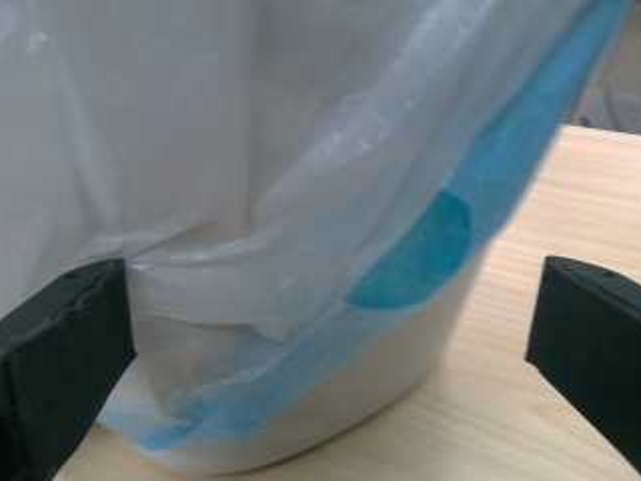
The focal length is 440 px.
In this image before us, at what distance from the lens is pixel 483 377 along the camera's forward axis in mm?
223

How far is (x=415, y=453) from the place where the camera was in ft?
0.630

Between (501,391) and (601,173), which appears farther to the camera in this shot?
(601,173)

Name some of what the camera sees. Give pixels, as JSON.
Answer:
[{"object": "bag liner", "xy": [197, 201]}]

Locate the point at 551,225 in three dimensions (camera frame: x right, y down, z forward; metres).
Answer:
(0.164, -0.011, 0.320)

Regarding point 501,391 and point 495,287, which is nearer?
point 501,391

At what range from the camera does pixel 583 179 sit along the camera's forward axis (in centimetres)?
36.9

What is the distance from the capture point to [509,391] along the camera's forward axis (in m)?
0.217

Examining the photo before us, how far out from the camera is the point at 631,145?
0.416m

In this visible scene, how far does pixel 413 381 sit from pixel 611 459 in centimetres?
8.7

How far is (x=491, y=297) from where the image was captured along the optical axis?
0.871ft

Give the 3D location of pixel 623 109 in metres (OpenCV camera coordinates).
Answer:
(1.279, -0.556, 1.926)

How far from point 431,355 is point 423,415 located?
2.8 centimetres

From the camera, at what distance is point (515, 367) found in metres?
0.228

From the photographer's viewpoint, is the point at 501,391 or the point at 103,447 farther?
the point at 501,391

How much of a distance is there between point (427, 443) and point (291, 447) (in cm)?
6.1

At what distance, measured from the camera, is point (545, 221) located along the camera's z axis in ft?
1.064

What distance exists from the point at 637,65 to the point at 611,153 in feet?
4.335
